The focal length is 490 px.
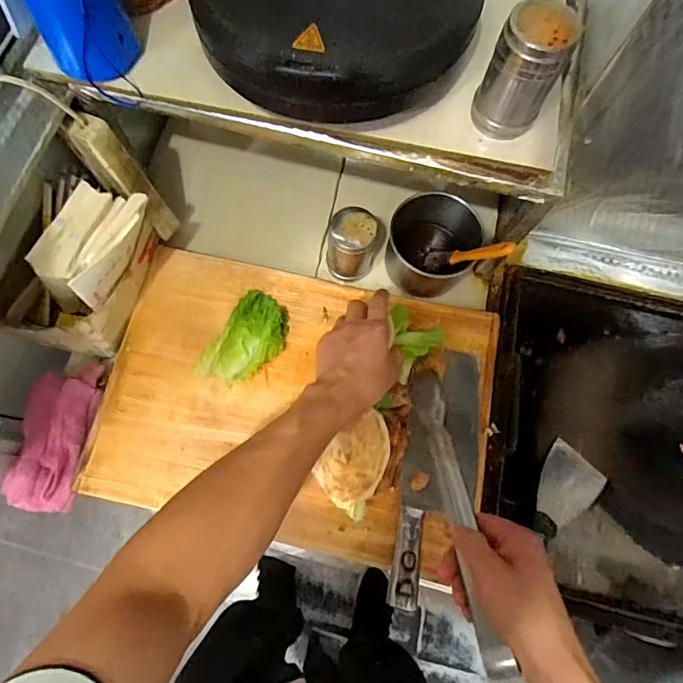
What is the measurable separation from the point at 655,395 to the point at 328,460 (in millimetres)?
451

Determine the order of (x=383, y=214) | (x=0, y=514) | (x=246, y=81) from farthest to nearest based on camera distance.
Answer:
(x=0, y=514), (x=383, y=214), (x=246, y=81)

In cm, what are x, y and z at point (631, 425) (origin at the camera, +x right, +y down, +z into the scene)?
(38.2, 11.0, 66.8)

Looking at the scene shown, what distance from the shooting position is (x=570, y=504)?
63.1 centimetres

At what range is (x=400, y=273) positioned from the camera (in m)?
0.714

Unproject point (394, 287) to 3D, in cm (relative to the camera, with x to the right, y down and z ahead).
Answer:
(7.8, -8.1, 72.5)

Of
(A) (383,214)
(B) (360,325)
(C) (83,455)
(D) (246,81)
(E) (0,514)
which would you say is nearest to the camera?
(D) (246,81)

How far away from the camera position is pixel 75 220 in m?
0.540

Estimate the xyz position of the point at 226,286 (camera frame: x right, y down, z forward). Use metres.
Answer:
(-0.160, -0.078, 0.670)

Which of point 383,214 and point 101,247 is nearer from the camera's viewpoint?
point 101,247

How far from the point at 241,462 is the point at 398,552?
0.858 ft

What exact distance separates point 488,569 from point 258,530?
0.196 meters

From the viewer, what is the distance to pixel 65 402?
0.606 metres

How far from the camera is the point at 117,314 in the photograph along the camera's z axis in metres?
0.615

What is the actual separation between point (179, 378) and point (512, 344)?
0.448 meters

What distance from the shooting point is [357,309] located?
56.0 centimetres

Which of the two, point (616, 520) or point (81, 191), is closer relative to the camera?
point (81, 191)

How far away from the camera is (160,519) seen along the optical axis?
0.368 metres

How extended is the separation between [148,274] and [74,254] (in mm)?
133

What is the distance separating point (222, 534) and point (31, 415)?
14.85 inches

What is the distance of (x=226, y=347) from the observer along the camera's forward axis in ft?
2.078

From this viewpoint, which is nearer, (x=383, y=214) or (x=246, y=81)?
(x=246, y=81)

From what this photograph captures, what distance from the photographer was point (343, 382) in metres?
0.495
